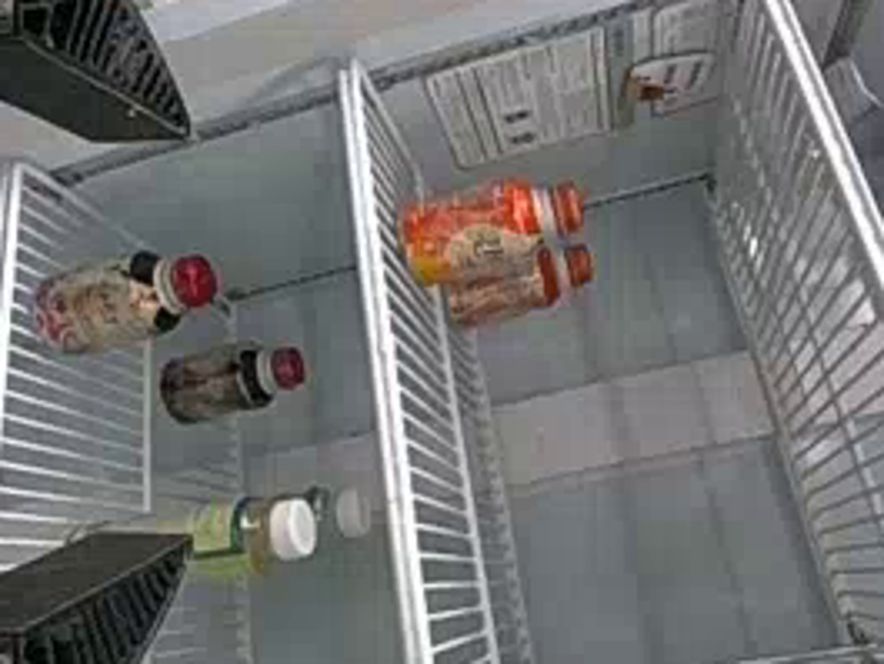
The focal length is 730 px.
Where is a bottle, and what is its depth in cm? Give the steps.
Location: (111, 305)
Edge pixels: (34, 322), (215, 277)
Apparent size = sqrt((215 - 34)^2 + (322 - 277)^2) = 187 px
Real size ≈ 13.9 cm
Distance from the camera = focal length * real size / apparent size = 730 * 13.9 / 187 = 54.3 cm
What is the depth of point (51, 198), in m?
0.60
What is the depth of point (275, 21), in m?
0.49
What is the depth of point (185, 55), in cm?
50.6
